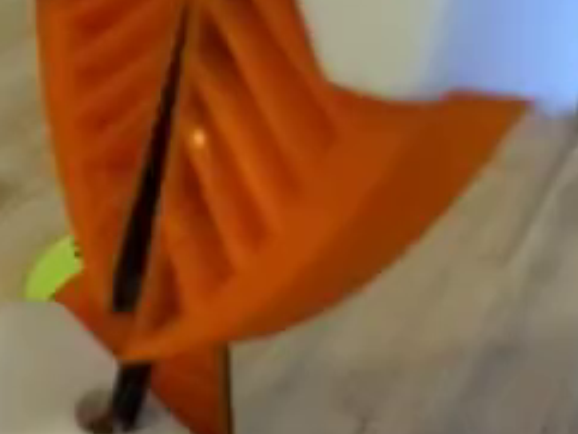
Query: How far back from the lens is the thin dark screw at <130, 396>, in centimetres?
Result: It's 12.0 centimetres away.
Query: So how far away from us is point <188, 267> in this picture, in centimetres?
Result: About 13.0 centimetres.
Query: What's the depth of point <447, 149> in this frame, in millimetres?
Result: The camera is 108 millimetres from point <447, 149>.
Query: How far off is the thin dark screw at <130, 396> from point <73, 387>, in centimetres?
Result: Around 0.9 centimetres.
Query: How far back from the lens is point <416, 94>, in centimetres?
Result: It's 9.6 centimetres away.
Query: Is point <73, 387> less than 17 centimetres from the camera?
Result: yes
